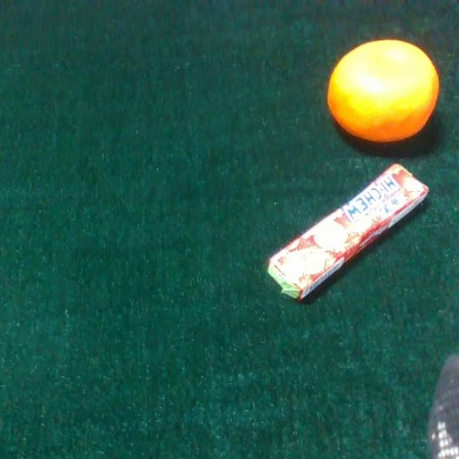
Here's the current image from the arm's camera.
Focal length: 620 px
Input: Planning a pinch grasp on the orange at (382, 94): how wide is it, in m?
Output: 0.073 m
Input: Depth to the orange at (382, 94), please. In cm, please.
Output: 43.2 cm
